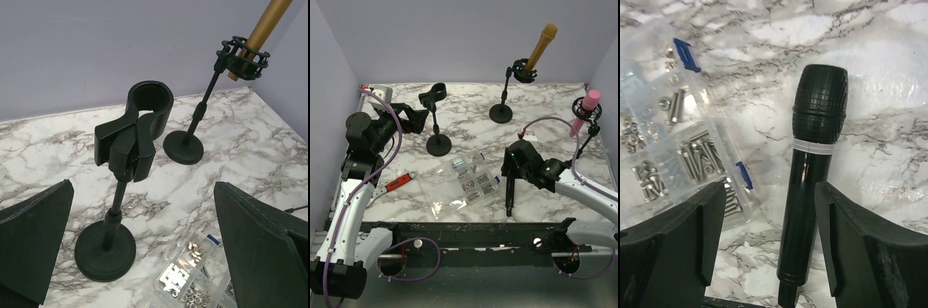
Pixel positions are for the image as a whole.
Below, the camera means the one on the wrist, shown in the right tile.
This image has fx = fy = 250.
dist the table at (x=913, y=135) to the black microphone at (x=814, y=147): 9.5 centimetres
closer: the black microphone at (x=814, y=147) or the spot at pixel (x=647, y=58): the black microphone at (x=814, y=147)
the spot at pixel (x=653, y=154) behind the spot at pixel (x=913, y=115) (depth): 5.7 centimetres
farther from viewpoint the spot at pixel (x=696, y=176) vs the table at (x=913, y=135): the spot at pixel (x=696, y=176)
